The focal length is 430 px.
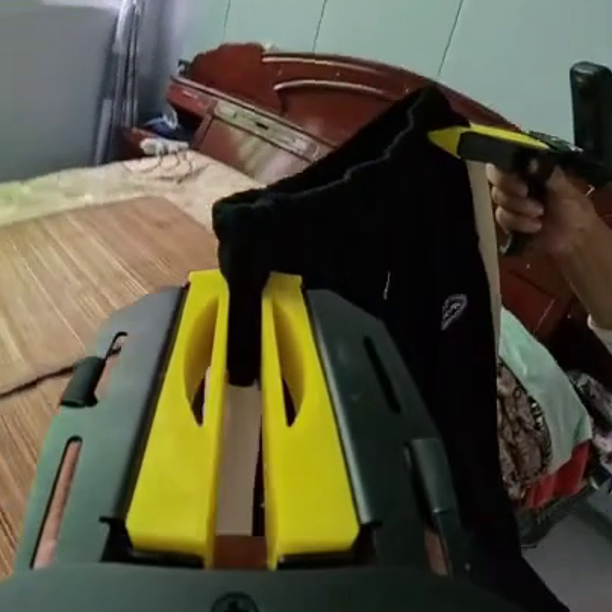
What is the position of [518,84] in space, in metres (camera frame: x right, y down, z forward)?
(0.797, -0.776, 1.334)

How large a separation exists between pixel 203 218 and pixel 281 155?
1.490ft

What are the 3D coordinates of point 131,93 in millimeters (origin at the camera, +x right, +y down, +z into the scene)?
(-1007, -1266, 2183)

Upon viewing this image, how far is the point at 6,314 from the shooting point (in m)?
0.877

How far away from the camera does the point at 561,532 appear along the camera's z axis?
60.75 inches

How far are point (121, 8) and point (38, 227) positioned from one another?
1605 millimetres

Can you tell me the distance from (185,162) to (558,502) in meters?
1.985

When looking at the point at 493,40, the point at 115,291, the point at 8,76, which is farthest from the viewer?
the point at 8,76

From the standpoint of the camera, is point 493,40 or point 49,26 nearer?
point 493,40

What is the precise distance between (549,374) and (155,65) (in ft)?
8.412

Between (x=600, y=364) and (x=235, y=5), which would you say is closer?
(x=600, y=364)

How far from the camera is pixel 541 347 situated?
1.071 metres

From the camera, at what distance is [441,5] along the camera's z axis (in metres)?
1.358

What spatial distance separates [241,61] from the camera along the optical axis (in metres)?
1.879

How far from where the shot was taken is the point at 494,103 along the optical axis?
1.416 m

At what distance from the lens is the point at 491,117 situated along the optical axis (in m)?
1.365

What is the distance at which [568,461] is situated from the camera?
1.098 m

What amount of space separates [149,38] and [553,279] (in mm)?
2425

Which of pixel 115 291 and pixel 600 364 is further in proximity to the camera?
pixel 600 364

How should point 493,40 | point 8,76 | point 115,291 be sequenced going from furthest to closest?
point 8,76 → point 493,40 → point 115,291

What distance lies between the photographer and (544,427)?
0.976 meters

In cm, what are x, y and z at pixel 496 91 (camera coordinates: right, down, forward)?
(72.8, -76.9, 139.3)

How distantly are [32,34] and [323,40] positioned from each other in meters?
1.481
